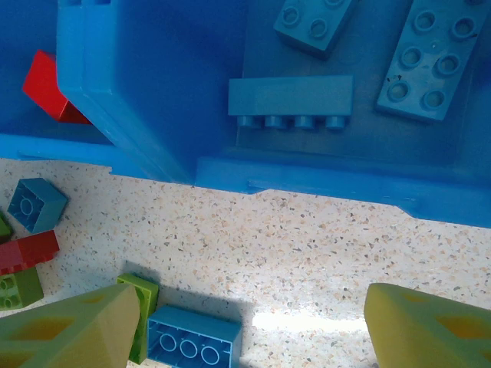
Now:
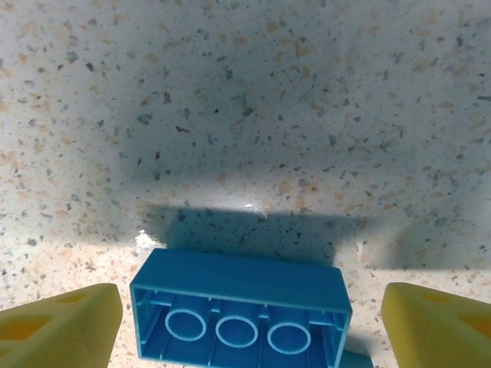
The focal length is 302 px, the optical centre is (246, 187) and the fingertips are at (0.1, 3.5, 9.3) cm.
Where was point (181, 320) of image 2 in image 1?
[166, 340]
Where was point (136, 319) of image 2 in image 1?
[147, 335]
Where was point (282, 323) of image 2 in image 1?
[207, 346]
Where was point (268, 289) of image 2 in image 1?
[201, 327]
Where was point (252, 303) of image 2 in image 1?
[194, 332]
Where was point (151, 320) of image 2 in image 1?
[155, 339]
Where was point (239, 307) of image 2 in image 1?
[190, 335]
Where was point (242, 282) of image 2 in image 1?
[194, 323]
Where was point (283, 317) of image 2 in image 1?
[207, 343]
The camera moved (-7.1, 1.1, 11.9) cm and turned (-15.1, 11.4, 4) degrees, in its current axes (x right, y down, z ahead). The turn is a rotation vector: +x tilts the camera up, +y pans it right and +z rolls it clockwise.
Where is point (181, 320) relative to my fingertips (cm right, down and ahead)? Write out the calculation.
Match in image 1: (166, 340)
Lens distortion: small
Corrected for the turn = (166, 340) rotated by (15.1, -11.4, -4) degrees = (117, 264)
Disparity in x = 117 − 181 = -64 px
Pixels from centre = 117 − 246 = -129 px
Depth = (focal length × move right − pixels from centre × move ahead) / disparity = (302 × (-7.1) − (-129) × 11.9) / (-64) = (-2144.2 − (-1535.1)) / (-64) = -609.1 / (-64) = 9.5 cm
Right of the camera = (x − centre x) × depth / focal length = (181 − 246) × 9.5 / 302 = -2.0 cm
Down from the camera = (y − centre y) × depth / focal length = (320 − 187) × 9.5 / 302 = 4.2 cm
From the fingertips = (right, down, depth) − fingertips = (-2.0, 4.2, 9.5) − (0.1, 3.5, 9.3) = (-2.1, 0.7, 0.2) cm
Would the fingertips close on that exact spot? maybe
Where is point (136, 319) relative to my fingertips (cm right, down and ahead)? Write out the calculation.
Match in image 1: (147, 335)
Lens distortion: small
Corrected for the turn = (147, 335) rotated by (15.1, -11.4, -4) degrees = (96, 262)
Disparity in y = 262 − 319 = -57 px
Pixels from centre = 262 − 187 = 75 px
Depth = (focal length × move down − pixels from centre × move ahead) / disparity = (302 × 1.1 − 75 × 11.9) / (-57) = (332.2 − 892.5) / (-57) = -560.3 / (-57) = 9.8 cm
Right of the camera = (x − centre x) × depth / focal length = (136 − 246) × 9.8 / 302 = -3.6 cm
Down from the camera = (y − centre y) × depth / focal length = (319 − 187) × 9.8 / 302 = 4.3 cm
From the fingertips = (right, down, depth) − fingertips = (-3.6, 4.3, 9.8) − (0.1, 3.5, 9.3) = (-3.7, 0.8, 0.5) cm
Would the fingertips close on that exact spot? maybe
